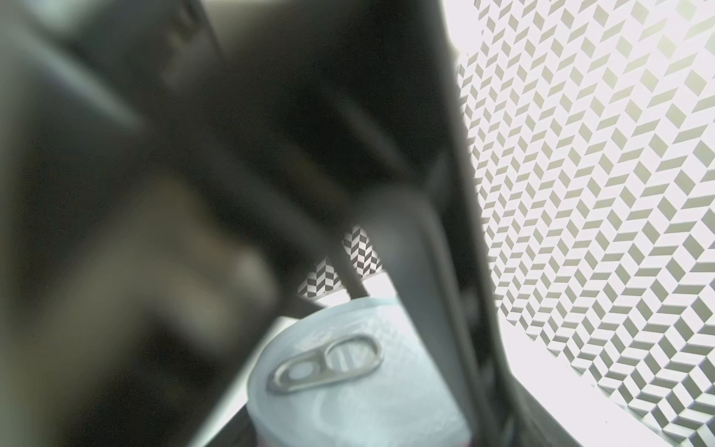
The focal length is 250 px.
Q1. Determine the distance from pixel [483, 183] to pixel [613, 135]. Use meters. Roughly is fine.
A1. 0.25 m.

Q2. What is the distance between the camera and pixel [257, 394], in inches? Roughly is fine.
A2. 3 in.

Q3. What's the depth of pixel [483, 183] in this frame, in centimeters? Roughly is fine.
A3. 62 cm.

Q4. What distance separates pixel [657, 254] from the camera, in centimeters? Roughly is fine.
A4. 41 cm.

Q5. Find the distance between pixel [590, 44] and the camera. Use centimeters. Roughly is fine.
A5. 43 cm.

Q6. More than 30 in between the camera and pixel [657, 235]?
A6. No.

